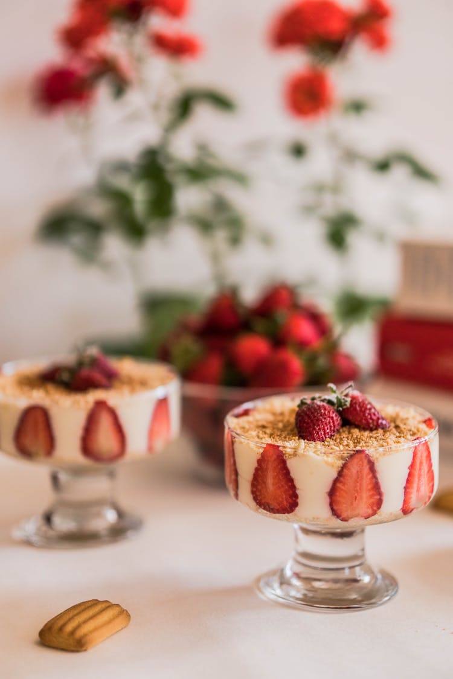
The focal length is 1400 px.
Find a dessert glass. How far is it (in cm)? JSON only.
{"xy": [316, 522], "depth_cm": 70.3}
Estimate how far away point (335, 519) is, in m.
0.70
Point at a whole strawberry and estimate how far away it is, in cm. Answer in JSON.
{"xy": [279, 370], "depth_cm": 90.4}
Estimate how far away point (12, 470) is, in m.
0.98
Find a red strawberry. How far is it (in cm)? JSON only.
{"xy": [419, 479], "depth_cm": 71.1}
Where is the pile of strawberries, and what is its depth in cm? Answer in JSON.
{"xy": [258, 343], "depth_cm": 92.3}
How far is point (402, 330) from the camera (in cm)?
107.4
